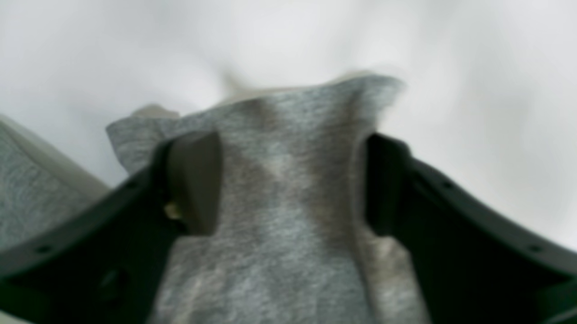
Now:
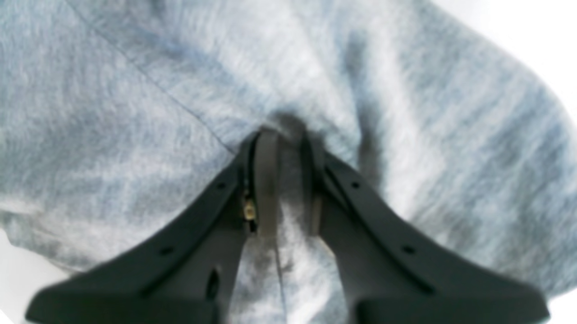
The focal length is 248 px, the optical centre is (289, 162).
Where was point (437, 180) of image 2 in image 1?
out of view
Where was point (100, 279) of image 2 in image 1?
on the gripper
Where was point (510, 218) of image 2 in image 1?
out of view
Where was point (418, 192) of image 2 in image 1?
out of view
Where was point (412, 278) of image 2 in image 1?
on the gripper
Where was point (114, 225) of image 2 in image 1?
out of view
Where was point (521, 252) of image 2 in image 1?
out of view
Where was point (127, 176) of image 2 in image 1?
out of view
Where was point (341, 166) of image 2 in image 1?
on the gripper
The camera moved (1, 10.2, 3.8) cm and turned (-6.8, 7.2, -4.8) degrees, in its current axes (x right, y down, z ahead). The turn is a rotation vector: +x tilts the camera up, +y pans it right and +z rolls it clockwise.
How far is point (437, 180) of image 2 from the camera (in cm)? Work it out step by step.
In image 1: out of view, so can't triangulate
Estimated depth ≈ 10.6 cm
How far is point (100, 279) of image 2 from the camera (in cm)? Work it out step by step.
In image 1: it moves with the camera, so can't triangulate
Estimated depth ≈ 4.9 cm
